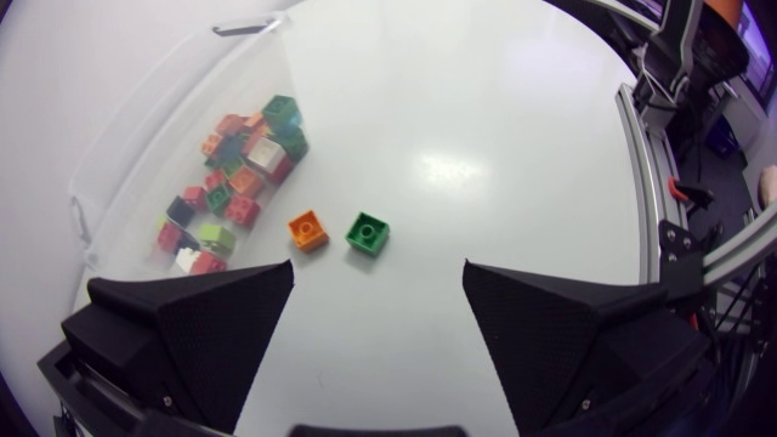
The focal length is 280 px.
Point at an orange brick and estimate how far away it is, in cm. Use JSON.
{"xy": [308, 234], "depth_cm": 27.0}
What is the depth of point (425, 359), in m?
0.214
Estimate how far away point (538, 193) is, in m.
0.276
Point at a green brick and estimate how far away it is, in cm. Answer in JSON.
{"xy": [368, 234], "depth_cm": 27.3}
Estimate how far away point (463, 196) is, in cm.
28.8
